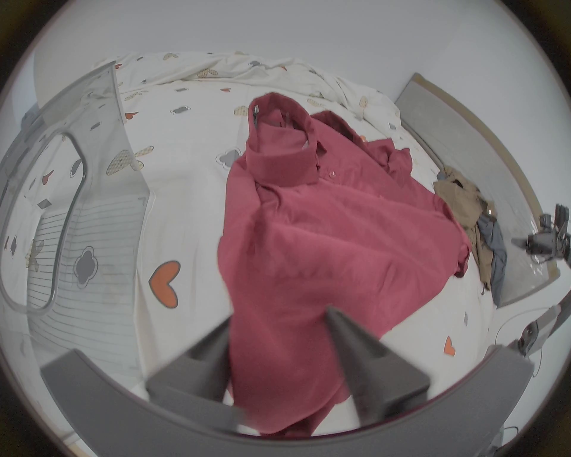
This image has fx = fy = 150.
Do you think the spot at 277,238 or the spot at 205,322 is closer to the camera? the spot at 205,322
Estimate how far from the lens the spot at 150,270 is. 11.8 cm
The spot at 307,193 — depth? 20.3 cm
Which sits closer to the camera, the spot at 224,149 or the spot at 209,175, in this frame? the spot at 209,175
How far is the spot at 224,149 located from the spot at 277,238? 17.1 cm
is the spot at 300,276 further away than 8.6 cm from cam yes
